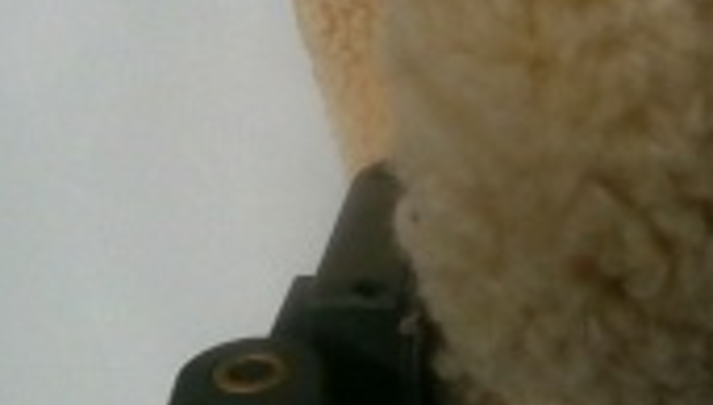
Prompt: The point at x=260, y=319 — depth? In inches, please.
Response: 6.3 in or so.

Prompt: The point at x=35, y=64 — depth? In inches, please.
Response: 7.7 in or so.

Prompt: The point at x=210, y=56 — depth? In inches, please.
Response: 7.3 in or so.

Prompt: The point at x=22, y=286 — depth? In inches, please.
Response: 7.0 in or so.

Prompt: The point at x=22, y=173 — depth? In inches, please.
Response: 7.4 in or so.

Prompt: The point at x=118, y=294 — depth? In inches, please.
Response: 6.8 in or so.

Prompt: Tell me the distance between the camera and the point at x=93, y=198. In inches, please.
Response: That's 7.1 in.

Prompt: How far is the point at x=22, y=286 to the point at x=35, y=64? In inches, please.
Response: About 1.9 in.

